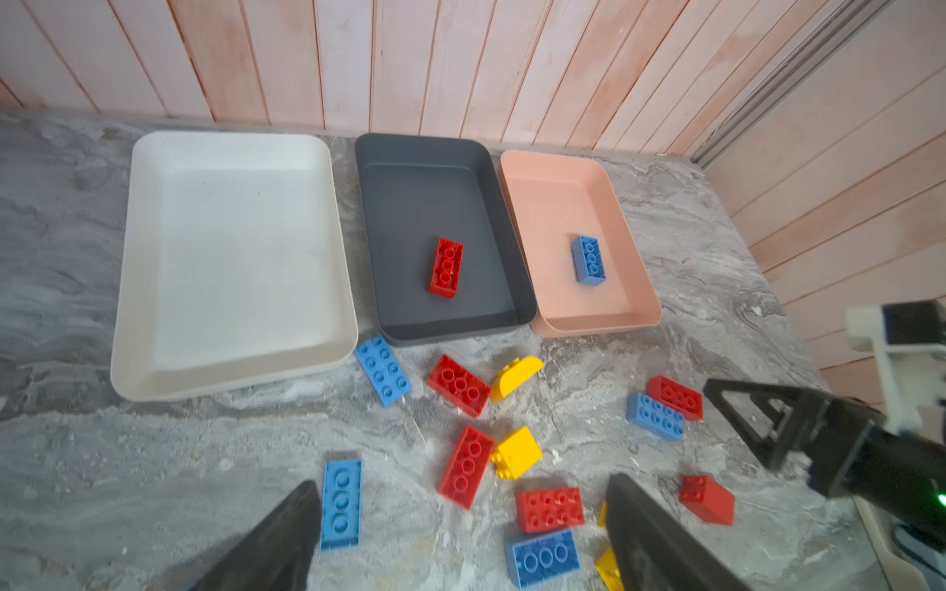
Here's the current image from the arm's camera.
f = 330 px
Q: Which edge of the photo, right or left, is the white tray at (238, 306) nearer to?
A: left
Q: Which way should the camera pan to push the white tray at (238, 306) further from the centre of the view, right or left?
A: right
